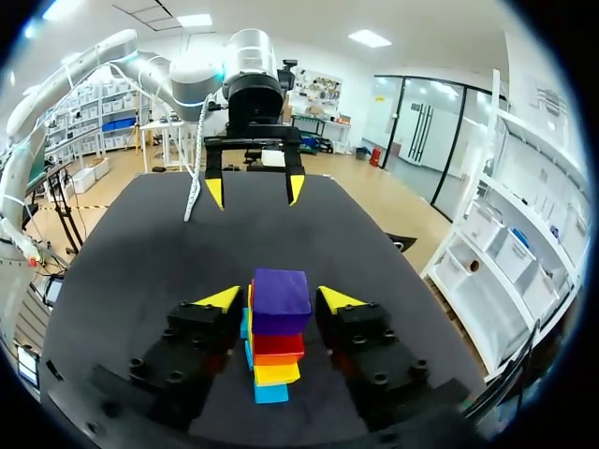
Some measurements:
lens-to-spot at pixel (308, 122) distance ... 408.5 centimetres.
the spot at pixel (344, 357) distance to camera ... 5.7 centimetres.
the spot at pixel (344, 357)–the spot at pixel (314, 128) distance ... 468.9 centimetres.
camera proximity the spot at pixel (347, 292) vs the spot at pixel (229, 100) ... The spot at pixel (229, 100).
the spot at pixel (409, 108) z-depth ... 310.2 centimetres.
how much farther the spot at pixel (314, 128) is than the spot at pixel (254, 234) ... 383.2 centimetres.
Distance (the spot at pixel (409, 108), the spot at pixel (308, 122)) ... 231.7 centimetres.
